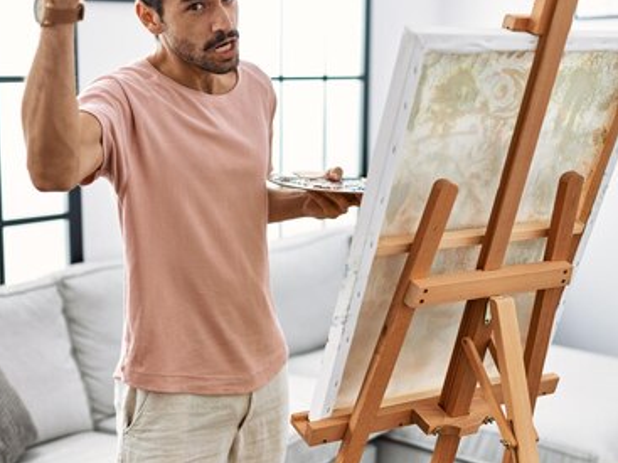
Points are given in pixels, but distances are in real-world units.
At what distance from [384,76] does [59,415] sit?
2.31 m

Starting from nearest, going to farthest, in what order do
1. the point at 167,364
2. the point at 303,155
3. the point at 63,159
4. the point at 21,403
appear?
the point at 63,159 < the point at 167,364 < the point at 21,403 < the point at 303,155

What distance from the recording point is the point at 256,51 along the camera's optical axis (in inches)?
151

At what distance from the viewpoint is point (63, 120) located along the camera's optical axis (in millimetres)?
1276

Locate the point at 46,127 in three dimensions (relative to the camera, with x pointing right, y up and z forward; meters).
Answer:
(-0.33, 0.13, 1.27)

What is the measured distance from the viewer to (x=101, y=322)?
9.59ft

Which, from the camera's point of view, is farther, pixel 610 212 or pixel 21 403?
pixel 610 212

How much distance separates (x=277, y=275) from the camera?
3445mm

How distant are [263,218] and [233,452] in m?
0.39

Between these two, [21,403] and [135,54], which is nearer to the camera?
[21,403]

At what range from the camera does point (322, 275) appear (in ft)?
12.0

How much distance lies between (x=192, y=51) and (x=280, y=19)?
247cm

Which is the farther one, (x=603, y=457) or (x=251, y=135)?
(x=603, y=457)

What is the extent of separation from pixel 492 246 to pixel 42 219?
1.87m

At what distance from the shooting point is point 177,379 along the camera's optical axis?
1.54m

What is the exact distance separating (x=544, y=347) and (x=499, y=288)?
19 centimetres

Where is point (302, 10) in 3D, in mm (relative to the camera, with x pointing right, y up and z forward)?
(-27, 874, 4045)

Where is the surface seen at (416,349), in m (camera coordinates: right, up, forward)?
(0.18, -0.20, 1.72)

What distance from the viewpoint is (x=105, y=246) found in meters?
3.29

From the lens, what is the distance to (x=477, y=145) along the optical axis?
1570 millimetres

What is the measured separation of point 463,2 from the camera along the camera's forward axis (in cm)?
462

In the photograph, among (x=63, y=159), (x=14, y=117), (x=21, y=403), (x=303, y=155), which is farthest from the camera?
(x=303, y=155)

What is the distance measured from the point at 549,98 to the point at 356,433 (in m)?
0.60
